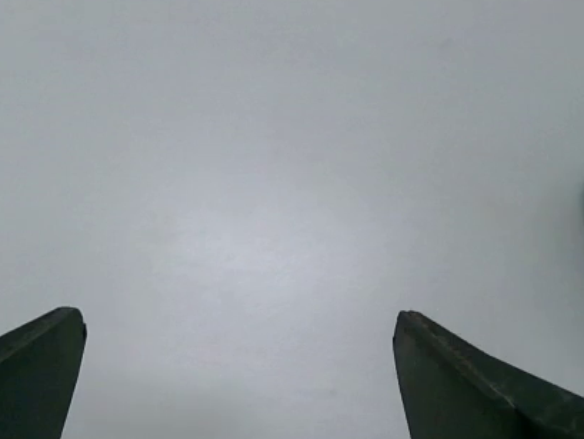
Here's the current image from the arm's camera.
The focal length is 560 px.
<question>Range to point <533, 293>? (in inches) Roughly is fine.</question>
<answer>19 in</answer>
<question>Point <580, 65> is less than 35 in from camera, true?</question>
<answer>yes</answer>
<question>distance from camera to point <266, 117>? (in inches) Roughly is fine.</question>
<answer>19 in</answer>
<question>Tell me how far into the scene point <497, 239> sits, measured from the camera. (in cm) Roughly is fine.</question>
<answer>49 cm</answer>
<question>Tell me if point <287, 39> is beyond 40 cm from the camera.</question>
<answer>yes</answer>
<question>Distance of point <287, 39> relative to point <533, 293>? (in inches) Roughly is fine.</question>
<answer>12 in</answer>
